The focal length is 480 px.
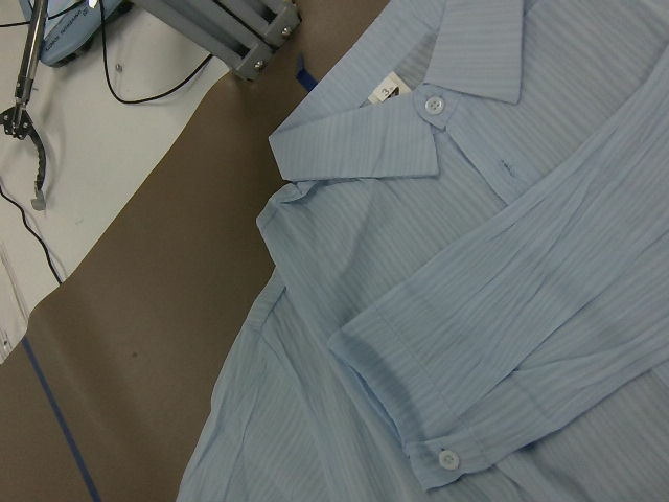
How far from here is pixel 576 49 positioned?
29.2cm

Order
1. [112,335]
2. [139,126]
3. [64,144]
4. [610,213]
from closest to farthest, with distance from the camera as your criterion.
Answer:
1. [610,213]
2. [112,335]
3. [139,126]
4. [64,144]

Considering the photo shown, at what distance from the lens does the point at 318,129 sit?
36.7cm

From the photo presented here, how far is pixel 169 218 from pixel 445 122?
25.2 cm

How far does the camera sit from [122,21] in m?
0.635

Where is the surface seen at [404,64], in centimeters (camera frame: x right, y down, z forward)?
(4.8, -13.1, 34.2)

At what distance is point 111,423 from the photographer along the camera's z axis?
0.445m

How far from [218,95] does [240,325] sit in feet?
0.639

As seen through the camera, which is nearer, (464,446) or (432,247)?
(464,446)

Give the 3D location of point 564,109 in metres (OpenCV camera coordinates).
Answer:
(0.139, -0.085, 0.293)

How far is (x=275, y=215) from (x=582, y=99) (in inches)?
8.76

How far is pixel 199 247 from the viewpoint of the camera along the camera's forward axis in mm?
414

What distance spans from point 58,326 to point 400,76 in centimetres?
41.0

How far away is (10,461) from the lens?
0.507 metres

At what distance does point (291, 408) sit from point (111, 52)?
0.541 meters

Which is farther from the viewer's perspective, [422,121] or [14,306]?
[14,306]

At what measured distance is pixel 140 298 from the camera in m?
0.440

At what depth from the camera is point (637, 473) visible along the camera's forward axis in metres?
0.258

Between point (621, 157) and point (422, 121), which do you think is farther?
point (422, 121)

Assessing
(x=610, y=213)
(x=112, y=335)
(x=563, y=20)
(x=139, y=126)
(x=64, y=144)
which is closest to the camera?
(x=610, y=213)

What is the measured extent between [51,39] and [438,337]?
0.661m

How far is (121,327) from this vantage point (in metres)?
0.448

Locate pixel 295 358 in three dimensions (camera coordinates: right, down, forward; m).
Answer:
(-0.031, 0.082, 0.365)
